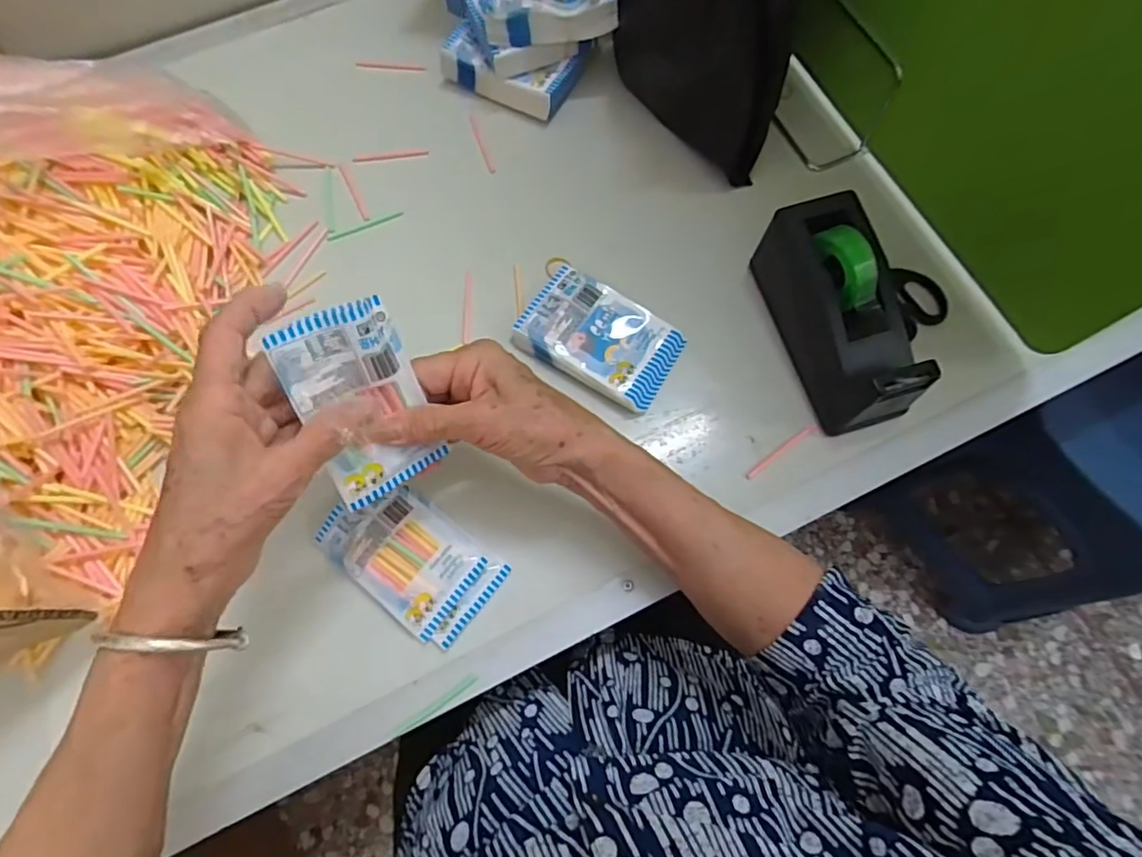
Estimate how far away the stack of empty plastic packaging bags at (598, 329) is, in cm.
44.0
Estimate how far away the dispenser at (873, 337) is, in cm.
41.4
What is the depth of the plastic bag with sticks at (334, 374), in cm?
31.4
